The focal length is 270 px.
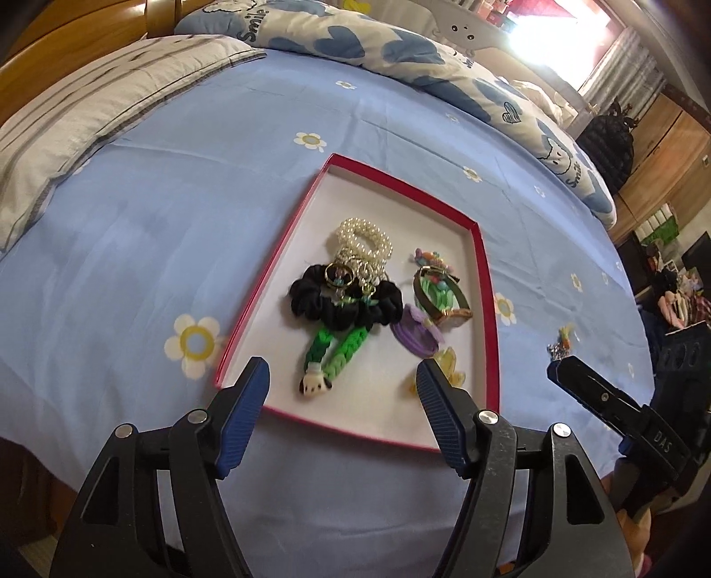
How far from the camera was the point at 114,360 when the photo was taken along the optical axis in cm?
13.9

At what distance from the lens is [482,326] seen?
0.26 metres

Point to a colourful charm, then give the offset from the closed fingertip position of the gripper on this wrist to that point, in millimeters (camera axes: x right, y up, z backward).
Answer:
(561,343), offset (333, -41, -186)

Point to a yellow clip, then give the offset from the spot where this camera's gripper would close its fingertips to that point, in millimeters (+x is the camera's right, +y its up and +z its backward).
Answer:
(449, 363), offset (85, -21, -72)

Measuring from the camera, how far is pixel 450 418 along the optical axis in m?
0.08

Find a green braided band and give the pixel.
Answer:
(338, 357)

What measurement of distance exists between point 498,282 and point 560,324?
0.16m

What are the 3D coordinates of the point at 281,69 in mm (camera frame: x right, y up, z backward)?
(-145, 520, -469)

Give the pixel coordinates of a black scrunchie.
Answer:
(347,303)

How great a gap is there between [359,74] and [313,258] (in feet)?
2.21

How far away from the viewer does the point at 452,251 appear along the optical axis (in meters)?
0.32

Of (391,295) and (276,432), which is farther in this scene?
(391,295)

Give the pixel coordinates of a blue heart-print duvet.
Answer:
(400, 49)

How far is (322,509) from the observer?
5.51 inches

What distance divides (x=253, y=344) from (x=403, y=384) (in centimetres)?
12.0

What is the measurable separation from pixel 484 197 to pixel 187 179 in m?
0.47

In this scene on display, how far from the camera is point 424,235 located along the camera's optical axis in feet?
1.03

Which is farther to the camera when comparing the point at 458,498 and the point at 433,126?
the point at 433,126

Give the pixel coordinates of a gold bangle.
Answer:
(445, 303)

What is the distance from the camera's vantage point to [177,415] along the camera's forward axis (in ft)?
0.47

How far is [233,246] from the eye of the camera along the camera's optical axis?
0.723 feet

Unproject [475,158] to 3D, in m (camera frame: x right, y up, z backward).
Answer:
(0.300, 0.306, -0.517)

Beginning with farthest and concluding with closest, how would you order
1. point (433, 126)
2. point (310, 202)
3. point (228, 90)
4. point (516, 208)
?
point (433, 126) > point (516, 208) > point (228, 90) > point (310, 202)
